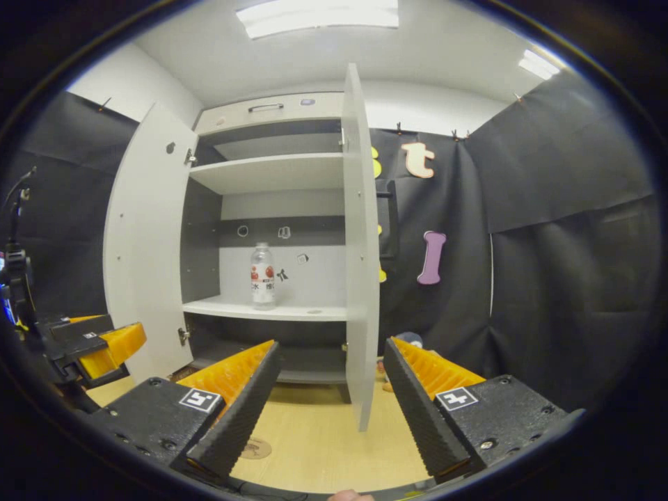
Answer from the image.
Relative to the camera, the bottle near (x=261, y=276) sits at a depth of 58 cm.
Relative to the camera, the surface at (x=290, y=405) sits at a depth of 52 cm.
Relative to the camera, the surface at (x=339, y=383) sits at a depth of 51 cm.
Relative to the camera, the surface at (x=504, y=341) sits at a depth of 79 cm.
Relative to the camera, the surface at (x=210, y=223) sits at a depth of 71 cm.
